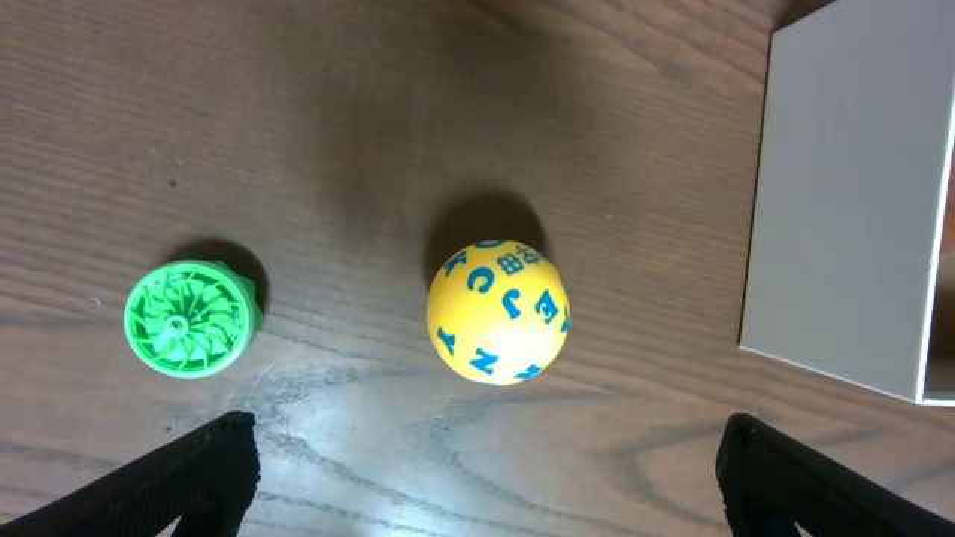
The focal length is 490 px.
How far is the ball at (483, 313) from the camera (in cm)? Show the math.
Actual size: about 6.2 cm
Edge pixels: (427, 321), (569, 303)
Apparent size = sqrt((569 - 427)^2 + (321 - 303)^2) = 143 px
Distance from the camera = focal length * actual size / apparent size = 490 * 6.2 / 143 = 21.2 cm
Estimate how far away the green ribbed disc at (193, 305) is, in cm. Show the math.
Actual size: about 5.2 cm
Edge pixels: (193, 260), (193, 378)
Apparent size = 378 - 260 = 118 px
Distance from the camera = focal length * actual size / apparent size = 490 * 5.2 / 118 = 21.6 cm
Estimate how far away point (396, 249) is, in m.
0.248
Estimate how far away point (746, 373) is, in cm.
29.3
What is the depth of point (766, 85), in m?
0.282
